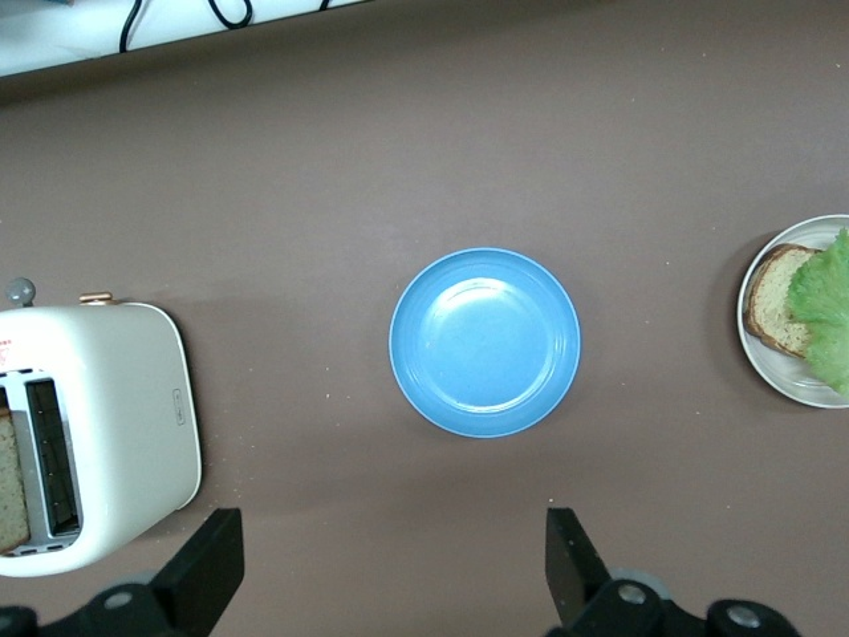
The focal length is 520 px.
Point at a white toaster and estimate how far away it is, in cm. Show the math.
Pixel: (96, 385)
Endpoints: (15, 434), (196, 434)
Size in pixels = 196 − 15 = 181 px
Actual size ≈ 16.1 cm
Depth = focal length × actual size / size in pixels = 520 × 16.1 / 181 = 46.3 cm
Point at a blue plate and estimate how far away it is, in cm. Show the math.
Pixel: (484, 332)
Endpoints: (389, 343), (579, 343)
Size in pixels = 579 − 389 = 190 px
Actual size ≈ 19.9 cm
Depth = focal length × actual size / size in pixels = 520 × 19.9 / 190 = 54.5 cm
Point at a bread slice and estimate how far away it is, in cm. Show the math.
Pixel: (767, 319)
Endpoints: (773, 347), (786, 244)
Size in pixels = √((786 − 773)² + (347 − 244)²) = 104 px
Actual size ≈ 10.7 cm
Depth = focal length × actual size / size in pixels = 520 × 10.7 / 104 = 53.5 cm
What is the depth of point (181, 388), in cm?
54.1
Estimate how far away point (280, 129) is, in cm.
56.3
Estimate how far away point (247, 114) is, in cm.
56.4
